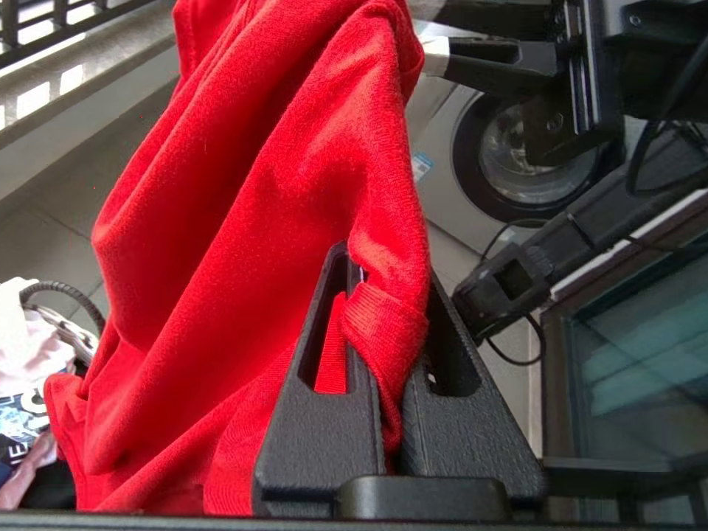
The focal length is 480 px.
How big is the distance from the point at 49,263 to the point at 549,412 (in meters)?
1.427

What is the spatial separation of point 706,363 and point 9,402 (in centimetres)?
164.1

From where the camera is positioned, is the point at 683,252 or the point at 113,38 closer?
the point at 113,38

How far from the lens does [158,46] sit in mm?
1182

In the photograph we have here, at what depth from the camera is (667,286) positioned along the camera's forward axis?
148.8 cm

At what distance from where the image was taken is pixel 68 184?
44.16 inches

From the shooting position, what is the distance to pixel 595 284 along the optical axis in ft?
5.476

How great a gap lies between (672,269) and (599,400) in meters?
0.466

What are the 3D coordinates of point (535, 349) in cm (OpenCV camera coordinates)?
(64.4, 29.8, 173.0)

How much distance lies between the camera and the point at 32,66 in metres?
0.925

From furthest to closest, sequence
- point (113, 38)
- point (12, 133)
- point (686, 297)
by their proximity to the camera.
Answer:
point (686, 297), point (113, 38), point (12, 133)

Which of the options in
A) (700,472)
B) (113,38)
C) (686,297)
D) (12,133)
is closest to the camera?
(700,472)

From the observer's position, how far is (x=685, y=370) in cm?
142.5

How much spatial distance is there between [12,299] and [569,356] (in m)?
1.554

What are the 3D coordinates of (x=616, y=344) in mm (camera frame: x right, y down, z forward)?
(848, 257, 1586)

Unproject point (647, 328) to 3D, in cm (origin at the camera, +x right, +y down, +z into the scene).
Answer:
(90.6, 19.6, 152.0)

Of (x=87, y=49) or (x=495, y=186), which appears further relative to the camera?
(x=495, y=186)

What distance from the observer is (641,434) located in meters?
1.462

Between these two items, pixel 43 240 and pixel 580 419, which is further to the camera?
pixel 580 419

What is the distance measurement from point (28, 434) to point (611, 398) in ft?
5.211

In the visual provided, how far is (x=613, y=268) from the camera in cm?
162.3

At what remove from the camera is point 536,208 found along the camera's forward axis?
5.114 ft

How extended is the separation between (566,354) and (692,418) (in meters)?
0.365
